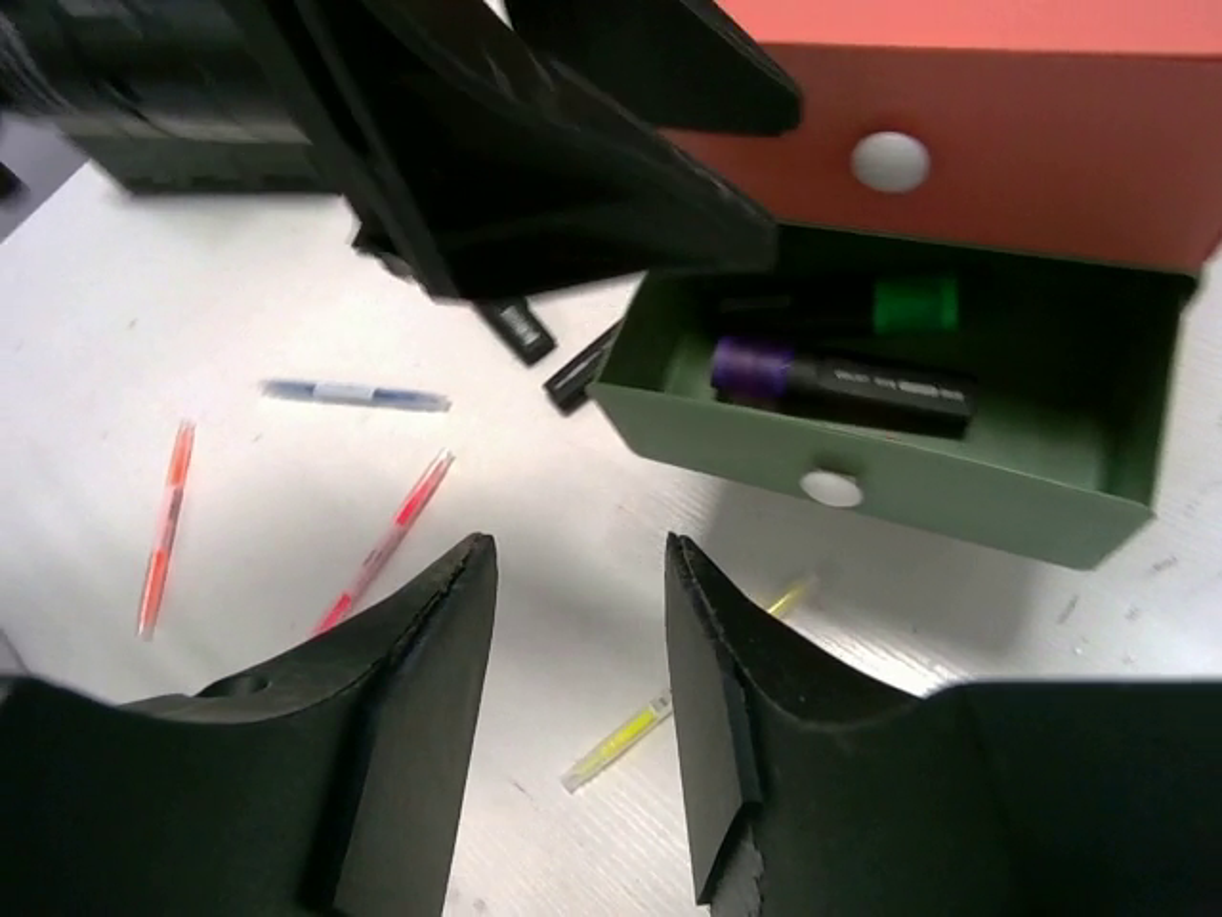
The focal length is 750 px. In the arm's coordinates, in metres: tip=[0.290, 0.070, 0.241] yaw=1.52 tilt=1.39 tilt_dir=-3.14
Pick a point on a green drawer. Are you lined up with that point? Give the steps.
Green drawer: at (1066, 342)
Going straight down, the gripper lands at: (724, 737)
Error right in the image ≈ 0.154 m
Error up in the image ≈ 0.129 m
Image right, in the arm's axes = (cos(yaw), sin(yaw)) = (cos(1.52), sin(1.52)) = (0.051, 0.999)
Image up, in the arm's axes = (-sin(yaw), cos(yaw)) = (-0.999, 0.051)
Move = error right × image right + error up × image up = 0.154 × (0.051, 0.999) + 0.129 × (-0.999, 0.051) = (-0.121, 0.160) m
Target = tip + move = (0.290, 0.070) + (-0.121, 0.160) = (0.169, 0.230) m
Distance to move = √((-0.121)² + 0.160²) = 0.201 m
Lined up (within 0.02 m)? 0.201 ≥ 0.02, so no
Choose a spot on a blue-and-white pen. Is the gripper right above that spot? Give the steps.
Blue-and-white pen: at (329, 392)
Going straight down, the gripper lands at: (724, 737)
Error right in the image ≈ -0.254 m
Error up in the image ≈ 0.230 m
Image right, in the arm's axes = (cos(yaw), sin(yaw)) = (cos(1.52), sin(1.52)) = (0.051, 0.999)
Image up, in the arm's axes = (-sin(yaw), cos(yaw)) = (-0.999, 0.051)
Move = error right × image right + error up × image up = -0.254 × (0.051, 0.999) + 0.230 × (-0.999, 0.051) = (-0.243, -0.242) m
Target = tip + move = (0.290, 0.070) + (-0.243, -0.242) = (0.047, -0.172) m
Distance to move = √((-0.243)² + (-0.242)²) = 0.343 m
Lined up (within 0.02 m)? 0.343 ≥ 0.02, so no
